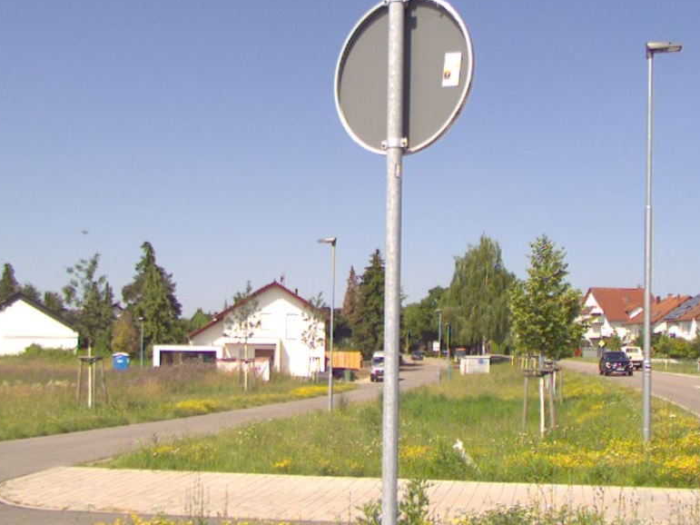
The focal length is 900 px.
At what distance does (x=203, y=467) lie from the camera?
12.5 metres

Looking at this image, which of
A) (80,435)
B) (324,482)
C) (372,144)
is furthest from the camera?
(80,435)

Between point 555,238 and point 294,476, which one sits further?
point 555,238

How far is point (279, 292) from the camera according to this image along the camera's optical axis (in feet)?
262

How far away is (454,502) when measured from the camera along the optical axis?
9.84m

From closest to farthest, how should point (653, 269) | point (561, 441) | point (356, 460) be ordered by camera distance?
point (356, 460) < point (561, 441) < point (653, 269)

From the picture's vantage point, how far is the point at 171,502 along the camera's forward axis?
9788 millimetres

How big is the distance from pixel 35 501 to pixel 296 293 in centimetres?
6919

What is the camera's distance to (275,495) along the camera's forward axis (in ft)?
34.3

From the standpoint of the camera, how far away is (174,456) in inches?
501

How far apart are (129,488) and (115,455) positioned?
2.42 m

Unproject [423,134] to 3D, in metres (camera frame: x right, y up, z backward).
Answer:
(0.28, 0.47, -3.60)

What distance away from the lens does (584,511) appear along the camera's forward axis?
30.2 feet

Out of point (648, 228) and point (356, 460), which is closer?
point (356, 460)

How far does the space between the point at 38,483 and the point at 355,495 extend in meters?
4.13

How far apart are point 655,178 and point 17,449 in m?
11.7

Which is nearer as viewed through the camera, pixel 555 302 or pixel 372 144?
pixel 372 144

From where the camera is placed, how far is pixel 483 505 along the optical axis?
31.4 ft

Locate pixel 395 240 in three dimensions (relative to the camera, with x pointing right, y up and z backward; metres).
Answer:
(0.17, 0.08, -3.52)

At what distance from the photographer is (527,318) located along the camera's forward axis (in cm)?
2007

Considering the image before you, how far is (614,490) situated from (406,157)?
835 centimetres

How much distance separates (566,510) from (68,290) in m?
19.6

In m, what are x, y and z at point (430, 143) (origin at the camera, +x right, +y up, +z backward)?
(0.31, 0.44, -3.62)
